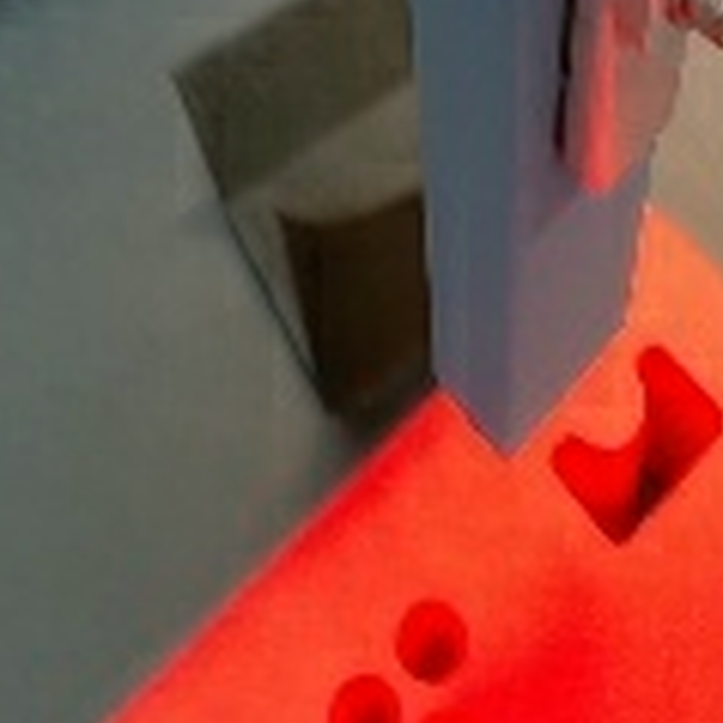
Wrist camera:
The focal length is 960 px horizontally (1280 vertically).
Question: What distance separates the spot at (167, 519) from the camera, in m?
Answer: The camera is 0.308 m from the spot at (167, 519).

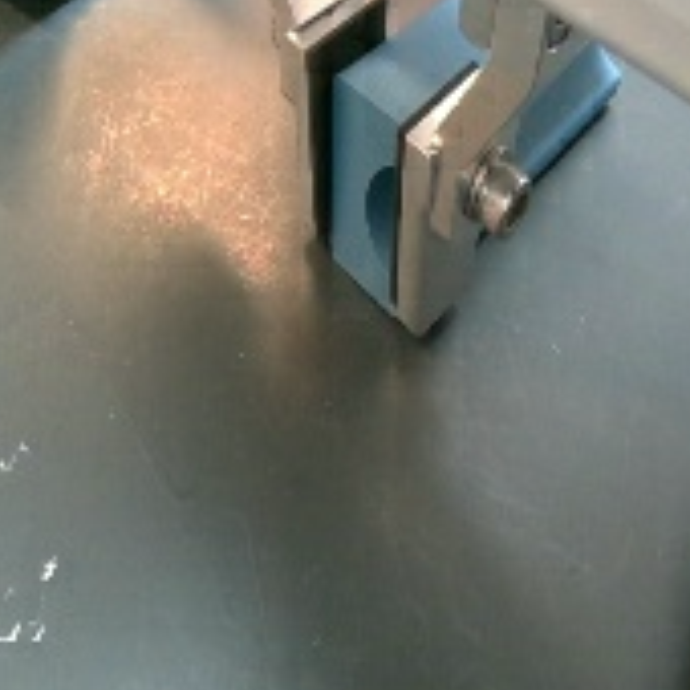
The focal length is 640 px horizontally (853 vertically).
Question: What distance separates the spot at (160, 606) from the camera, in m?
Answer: The camera is 0.114 m from the spot at (160, 606).

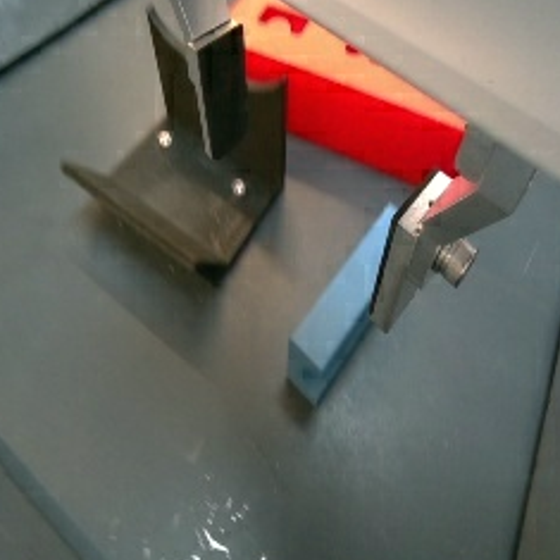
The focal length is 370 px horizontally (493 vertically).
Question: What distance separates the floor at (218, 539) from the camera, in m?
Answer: The camera is 0.190 m from the floor at (218, 539).

